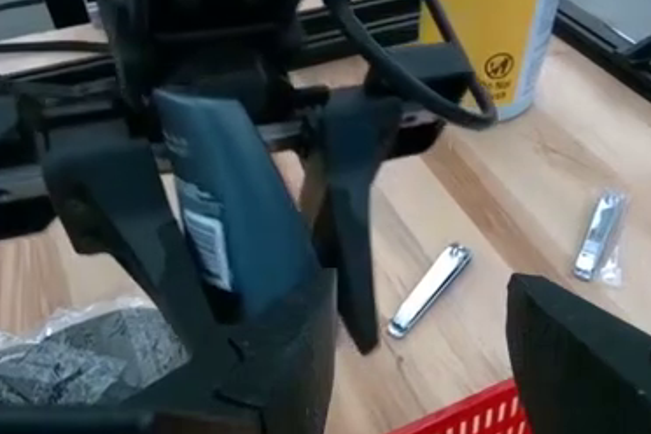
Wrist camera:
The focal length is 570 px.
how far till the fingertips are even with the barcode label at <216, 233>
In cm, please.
4.7
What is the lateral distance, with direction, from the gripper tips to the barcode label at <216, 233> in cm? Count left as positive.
5.2
